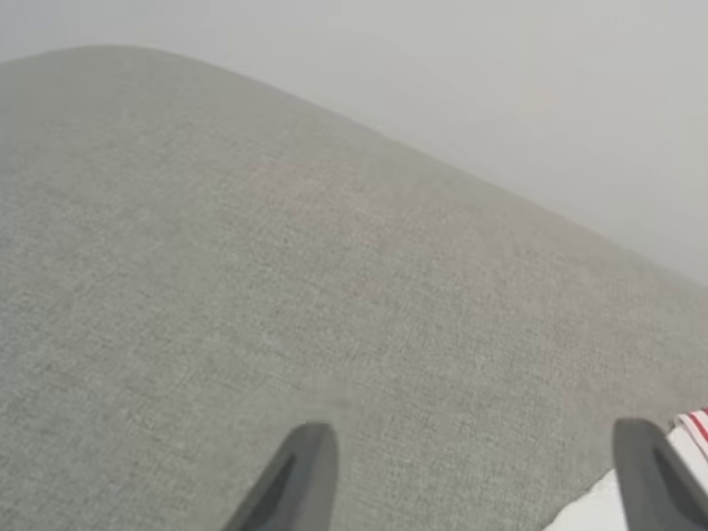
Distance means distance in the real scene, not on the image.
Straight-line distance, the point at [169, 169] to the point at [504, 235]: 18.3 centimetres.
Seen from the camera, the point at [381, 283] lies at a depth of 32.8 centimetres.
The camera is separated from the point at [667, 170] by 69.2 centimetres.
